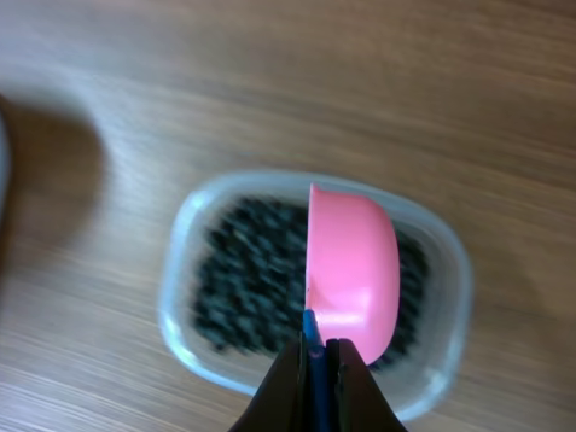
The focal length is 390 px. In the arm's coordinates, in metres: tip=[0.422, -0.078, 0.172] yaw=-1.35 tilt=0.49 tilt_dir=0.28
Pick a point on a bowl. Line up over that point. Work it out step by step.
Bowl: pixel (414, 383)
Where the gripper would land: (330, 280)
Error right in the image ~ 0.046 m
Error up in the image ~ -0.047 m
Image right, in the arm's axes = (cos(yaw), sin(yaw)) = (cos(-1.35), sin(-1.35)) = (0.219, -0.976)
Image up, in the arm's axes = (-sin(yaw), cos(yaw)) = (0.976, 0.219)
Move = error right * image right + error up * image up = 0.046 * (0.219, -0.976) + (-0.047) * (0.976, 0.219) = (-0.036, -0.055) m
New position = tip + move = (0.422, -0.078) + (-0.036, -0.055) = (0.386, -0.133) m
Distance to move = sqrt((-0.036)**2 + (-0.055)**2) = 0.066 m
Already lined up (within 0.02 m)? 0.066 >= 0.02, so no
